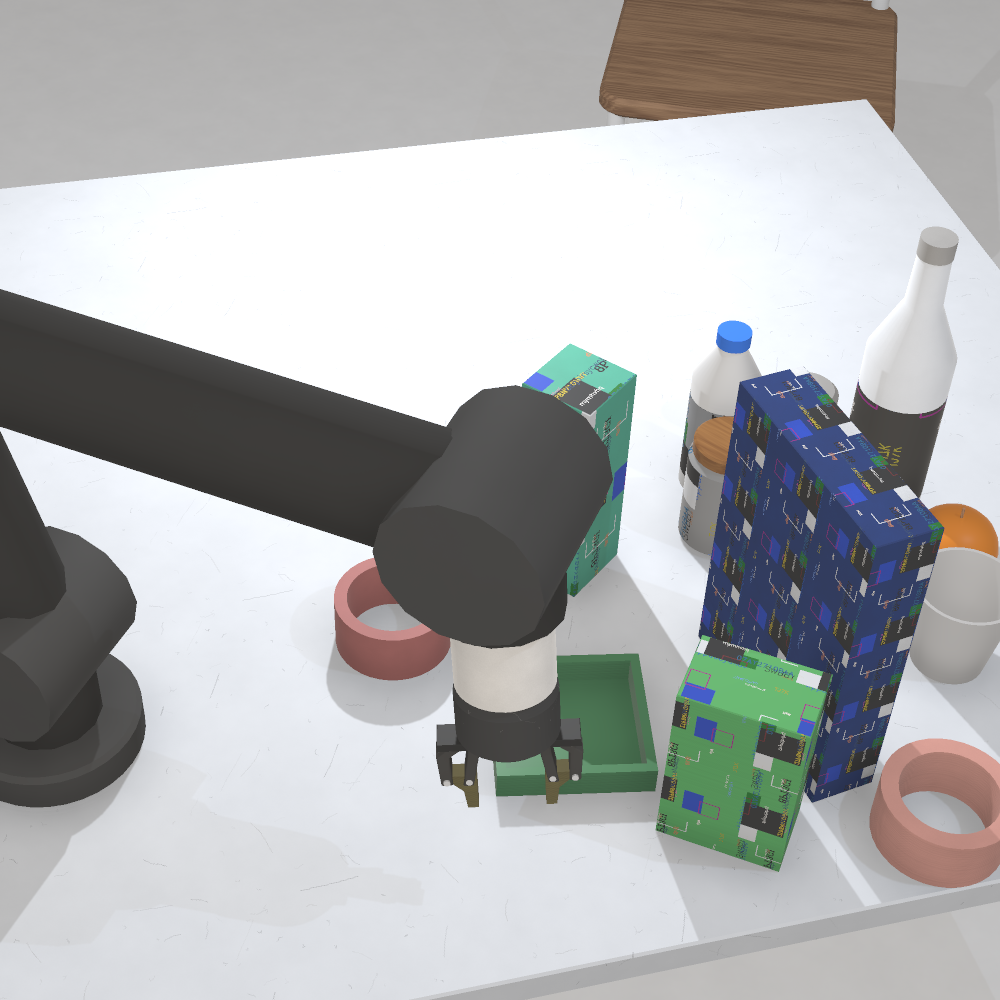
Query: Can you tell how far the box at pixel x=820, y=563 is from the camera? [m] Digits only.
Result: 1.23
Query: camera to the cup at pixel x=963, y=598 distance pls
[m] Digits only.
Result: 1.45
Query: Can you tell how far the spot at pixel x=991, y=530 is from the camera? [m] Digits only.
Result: 1.48
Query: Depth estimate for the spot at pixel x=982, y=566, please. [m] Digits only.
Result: 1.43
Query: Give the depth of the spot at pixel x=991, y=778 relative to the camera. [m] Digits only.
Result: 1.30
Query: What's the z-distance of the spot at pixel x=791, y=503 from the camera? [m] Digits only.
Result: 1.24
